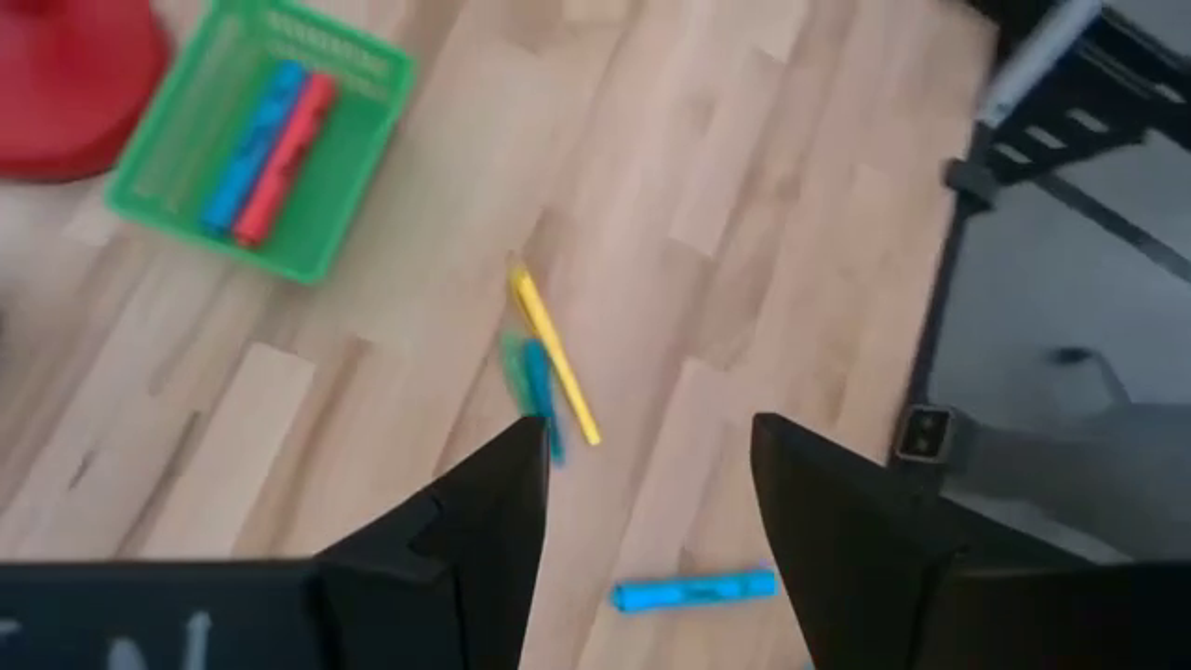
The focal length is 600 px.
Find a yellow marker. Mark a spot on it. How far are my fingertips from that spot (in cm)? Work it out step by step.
Where the fingertips would meet: at (656, 445), depth ≈ 11.0 cm
Yellow marker: at (527, 296), depth ≈ 41.7 cm
Forward = object depth - fingertip depth = 41.7 - 11.0 = 30.7 cm
Right of the fingertips ≈ -6.0 cm
Down from the fingertips ≈ -4.9 cm
Total distance = sqrt(forward^2 + right^2 + down^2) = sqrt(30.7^2 + (-6.0)^2 + (-4.9)^2) = 31.7 cm
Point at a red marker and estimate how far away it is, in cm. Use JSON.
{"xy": [304, 127], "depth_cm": 37.8}
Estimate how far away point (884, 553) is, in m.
0.066
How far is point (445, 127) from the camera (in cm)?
42.3
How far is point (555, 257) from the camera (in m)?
0.435
